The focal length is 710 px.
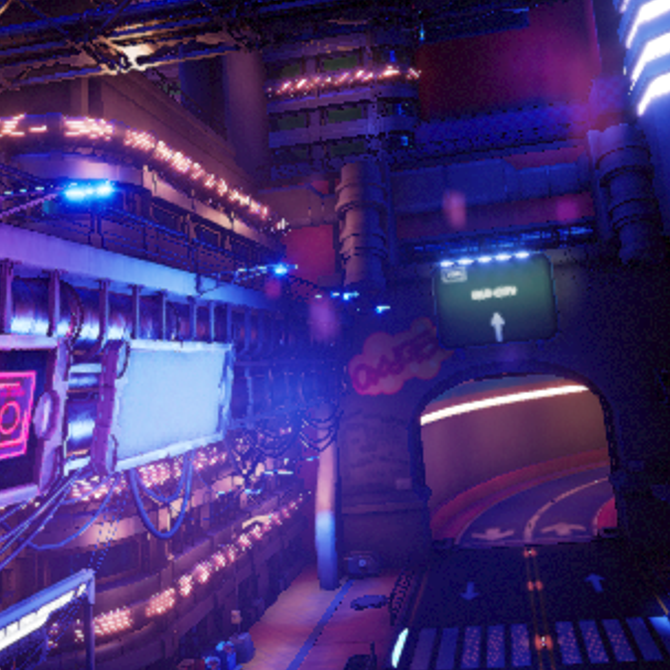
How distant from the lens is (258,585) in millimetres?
41592

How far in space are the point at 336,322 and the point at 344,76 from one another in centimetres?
2596

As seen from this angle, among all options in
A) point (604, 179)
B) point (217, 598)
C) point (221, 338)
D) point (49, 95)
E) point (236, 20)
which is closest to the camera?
point (236, 20)

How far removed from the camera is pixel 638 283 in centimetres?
4266

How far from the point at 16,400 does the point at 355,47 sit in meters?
48.1

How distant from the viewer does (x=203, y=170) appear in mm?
35234

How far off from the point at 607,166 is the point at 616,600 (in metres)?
24.1

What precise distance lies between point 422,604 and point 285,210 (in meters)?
26.7

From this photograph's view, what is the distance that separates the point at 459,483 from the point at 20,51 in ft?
161

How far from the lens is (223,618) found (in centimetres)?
3663

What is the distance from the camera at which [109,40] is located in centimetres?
2282

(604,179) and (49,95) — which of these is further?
(604,179)

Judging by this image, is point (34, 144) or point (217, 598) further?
point (217, 598)

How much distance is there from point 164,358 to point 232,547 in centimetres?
1848

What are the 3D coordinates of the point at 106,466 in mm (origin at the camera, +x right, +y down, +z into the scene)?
(-5071, 2826, 17018)

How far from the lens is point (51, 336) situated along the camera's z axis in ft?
48.4

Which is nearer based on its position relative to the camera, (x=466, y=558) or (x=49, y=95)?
(x=49, y=95)

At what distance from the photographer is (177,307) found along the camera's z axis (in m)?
22.4

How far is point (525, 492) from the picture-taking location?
64.9 meters

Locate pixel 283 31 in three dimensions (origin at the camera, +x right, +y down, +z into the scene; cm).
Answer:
(-168, -1026, 2288)

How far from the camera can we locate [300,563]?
156ft

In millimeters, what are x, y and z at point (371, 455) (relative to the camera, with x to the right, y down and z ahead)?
(2561, 7371, 46374)

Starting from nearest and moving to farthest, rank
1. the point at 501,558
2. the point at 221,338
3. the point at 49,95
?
the point at 221,338 < the point at 49,95 < the point at 501,558
